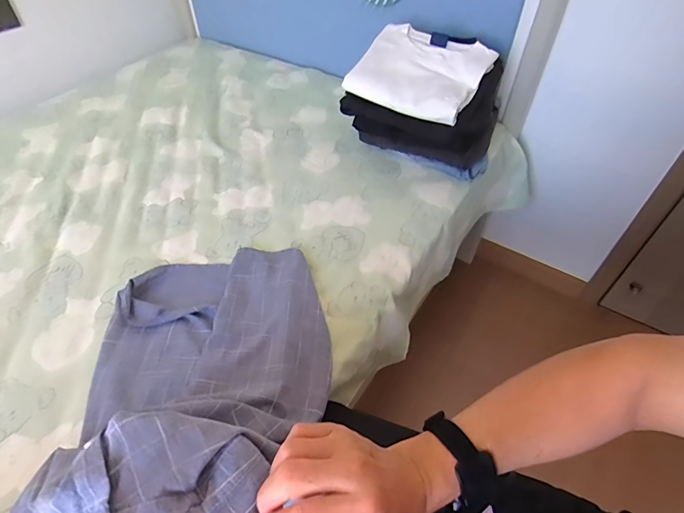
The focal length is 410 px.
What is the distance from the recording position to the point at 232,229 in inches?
32.86

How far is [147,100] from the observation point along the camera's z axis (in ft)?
3.99

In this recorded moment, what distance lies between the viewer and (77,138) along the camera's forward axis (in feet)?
3.45

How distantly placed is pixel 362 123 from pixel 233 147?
33.1 centimetres

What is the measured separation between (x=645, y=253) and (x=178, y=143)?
142.8 centimetres

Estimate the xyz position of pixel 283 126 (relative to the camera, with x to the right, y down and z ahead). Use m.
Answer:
(-0.157, -0.349, 1.094)

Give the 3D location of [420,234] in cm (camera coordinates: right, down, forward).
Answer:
(15.6, -4.5, 81.3)

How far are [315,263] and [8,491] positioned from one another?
20.68 inches

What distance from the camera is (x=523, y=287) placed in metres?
1.52

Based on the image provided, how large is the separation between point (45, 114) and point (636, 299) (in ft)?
6.28

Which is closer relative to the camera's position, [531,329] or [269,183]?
[269,183]

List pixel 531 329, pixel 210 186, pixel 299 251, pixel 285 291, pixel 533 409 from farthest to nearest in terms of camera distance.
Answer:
pixel 531 329 > pixel 210 186 > pixel 299 251 > pixel 285 291 > pixel 533 409

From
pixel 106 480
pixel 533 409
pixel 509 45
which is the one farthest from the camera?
pixel 509 45

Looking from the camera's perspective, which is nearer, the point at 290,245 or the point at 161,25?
the point at 290,245

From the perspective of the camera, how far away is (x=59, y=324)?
680mm

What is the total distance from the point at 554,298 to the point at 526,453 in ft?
4.18

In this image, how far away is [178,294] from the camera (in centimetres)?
70.6

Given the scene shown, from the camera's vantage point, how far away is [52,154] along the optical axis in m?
1.01

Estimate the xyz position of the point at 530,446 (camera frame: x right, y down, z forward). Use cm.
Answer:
(16.8, 16.9, 36.2)

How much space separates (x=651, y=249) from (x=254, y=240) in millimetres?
1235

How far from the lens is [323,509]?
277 mm

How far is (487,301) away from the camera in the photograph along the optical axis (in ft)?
5.32

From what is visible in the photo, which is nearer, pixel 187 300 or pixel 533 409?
pixel 533 409
